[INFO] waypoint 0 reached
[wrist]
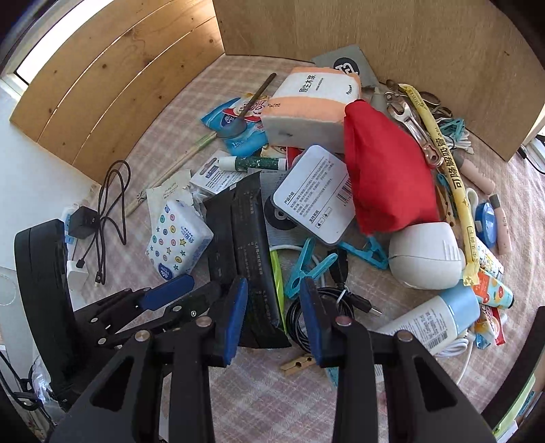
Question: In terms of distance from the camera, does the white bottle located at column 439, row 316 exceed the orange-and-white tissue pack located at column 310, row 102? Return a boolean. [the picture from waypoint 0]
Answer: false

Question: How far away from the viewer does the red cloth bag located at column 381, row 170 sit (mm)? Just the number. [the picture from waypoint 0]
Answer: 113

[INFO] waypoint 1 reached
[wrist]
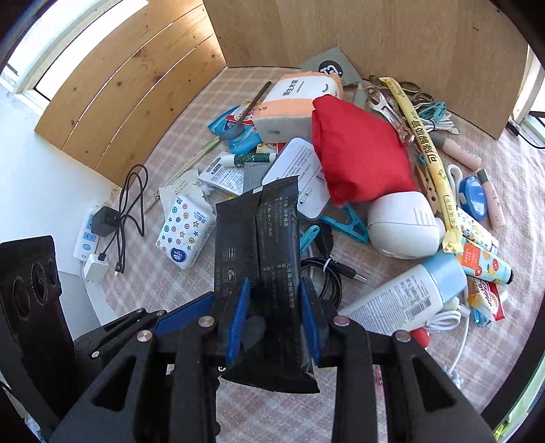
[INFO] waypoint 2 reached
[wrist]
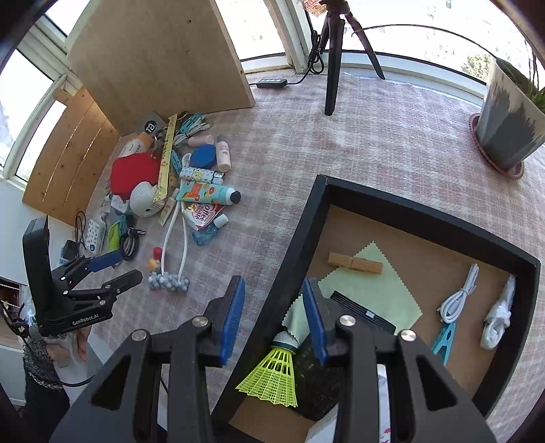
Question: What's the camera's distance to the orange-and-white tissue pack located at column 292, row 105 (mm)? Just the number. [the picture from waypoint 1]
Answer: 196

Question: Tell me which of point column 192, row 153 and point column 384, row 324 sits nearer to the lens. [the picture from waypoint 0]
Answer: point column 384, row 324

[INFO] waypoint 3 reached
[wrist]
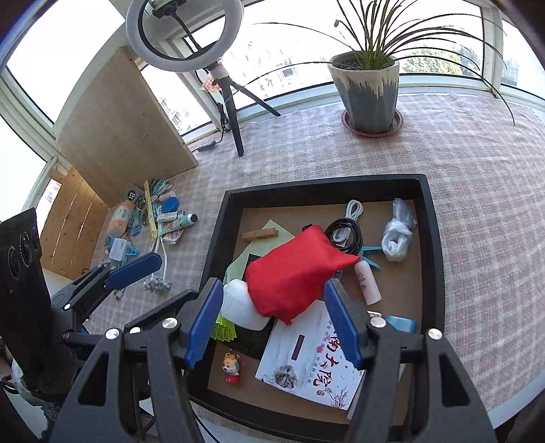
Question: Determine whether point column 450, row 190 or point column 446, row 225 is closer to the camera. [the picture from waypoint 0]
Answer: point column 446, row 225

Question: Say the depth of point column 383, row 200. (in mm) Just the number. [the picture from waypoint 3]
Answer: 287

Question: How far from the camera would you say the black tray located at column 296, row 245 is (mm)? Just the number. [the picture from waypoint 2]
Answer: 193

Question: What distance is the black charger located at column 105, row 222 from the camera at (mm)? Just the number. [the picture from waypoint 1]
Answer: 307

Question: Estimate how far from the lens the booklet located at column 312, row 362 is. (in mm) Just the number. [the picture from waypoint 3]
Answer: 198

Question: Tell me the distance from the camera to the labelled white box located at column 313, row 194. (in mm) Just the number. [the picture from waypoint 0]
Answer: 168

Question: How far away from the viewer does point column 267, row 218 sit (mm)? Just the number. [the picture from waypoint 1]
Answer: 133

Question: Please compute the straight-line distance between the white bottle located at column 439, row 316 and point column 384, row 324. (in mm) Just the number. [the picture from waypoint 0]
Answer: 56

